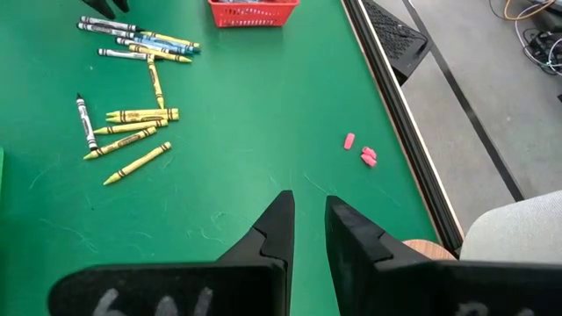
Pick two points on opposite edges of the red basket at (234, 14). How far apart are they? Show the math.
Real span ≈ 13.2 cm
Edge pixels: (213, 14), (290, 14)
Span in the image = 290 - 213 = 77 px
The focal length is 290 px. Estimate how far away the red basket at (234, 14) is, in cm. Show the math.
Distance from the camera = focal length · real span / span in the image = 290 · 13.2 / 77 = 49.7 cm
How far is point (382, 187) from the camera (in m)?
0.430
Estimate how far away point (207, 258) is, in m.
0.338
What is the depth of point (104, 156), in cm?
36.1
